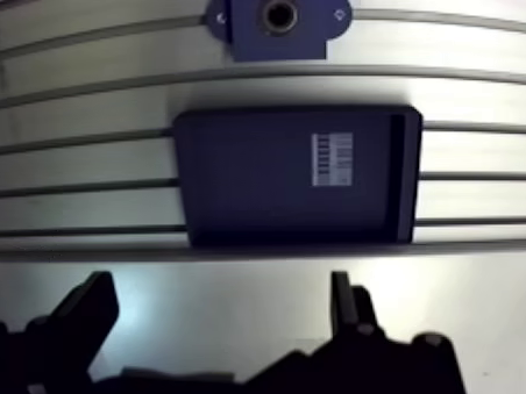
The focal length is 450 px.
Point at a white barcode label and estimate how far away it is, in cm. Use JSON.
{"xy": [333, 144], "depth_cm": 39.1}
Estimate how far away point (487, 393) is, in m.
0.552
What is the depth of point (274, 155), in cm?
39.5
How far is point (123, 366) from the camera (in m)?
0.511
